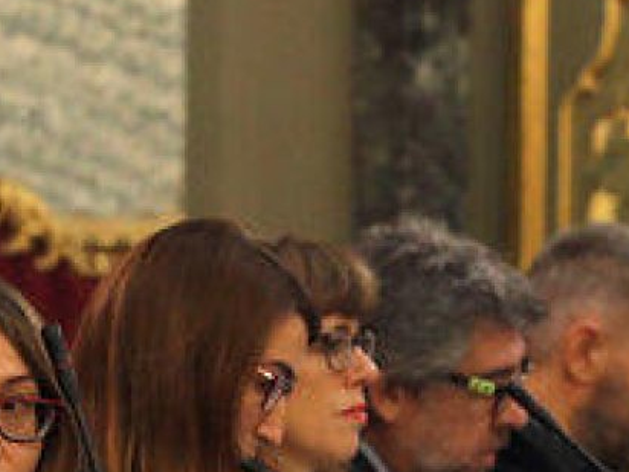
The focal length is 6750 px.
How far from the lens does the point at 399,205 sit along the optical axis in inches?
495

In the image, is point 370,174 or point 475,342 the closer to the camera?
point 475,342

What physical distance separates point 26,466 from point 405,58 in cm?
652

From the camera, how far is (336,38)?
1274 centimetres

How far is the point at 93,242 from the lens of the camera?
34.5ft

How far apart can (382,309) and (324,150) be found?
3.81 m

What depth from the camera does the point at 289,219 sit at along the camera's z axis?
12.6 m

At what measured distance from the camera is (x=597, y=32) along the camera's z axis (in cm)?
1346

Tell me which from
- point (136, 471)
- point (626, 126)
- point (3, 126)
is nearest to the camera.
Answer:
point (136, 471)

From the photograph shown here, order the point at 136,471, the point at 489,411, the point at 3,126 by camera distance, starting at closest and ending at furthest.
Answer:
the point at 136,471 < the point at 489,411 < the point at 3,126

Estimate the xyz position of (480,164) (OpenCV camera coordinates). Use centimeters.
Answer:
(33, -14, 1326)

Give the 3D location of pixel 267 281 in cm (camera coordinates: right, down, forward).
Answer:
(-5, 5, 720)

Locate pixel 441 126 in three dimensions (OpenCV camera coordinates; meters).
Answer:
(0.24, -0.21, 12.71)

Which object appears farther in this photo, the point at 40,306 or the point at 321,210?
the point at 321,210

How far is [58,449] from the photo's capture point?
6311 millimetres

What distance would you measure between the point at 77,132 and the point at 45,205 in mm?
548

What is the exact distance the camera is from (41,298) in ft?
33.2

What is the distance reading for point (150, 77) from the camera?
37.6ft

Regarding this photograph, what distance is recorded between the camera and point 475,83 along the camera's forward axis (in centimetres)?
1326

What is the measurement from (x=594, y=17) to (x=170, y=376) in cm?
648

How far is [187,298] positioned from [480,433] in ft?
5.54

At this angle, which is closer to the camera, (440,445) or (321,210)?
(440,445)

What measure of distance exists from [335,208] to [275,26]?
0.36m
